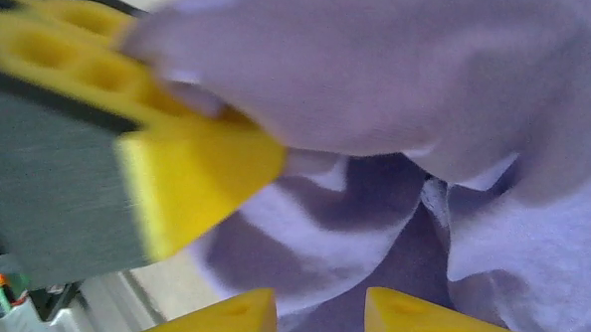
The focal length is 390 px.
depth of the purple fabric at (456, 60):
3.3 inches
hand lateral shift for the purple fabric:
Right: 1.1 inches
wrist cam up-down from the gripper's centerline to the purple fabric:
Up: 2.2 inches
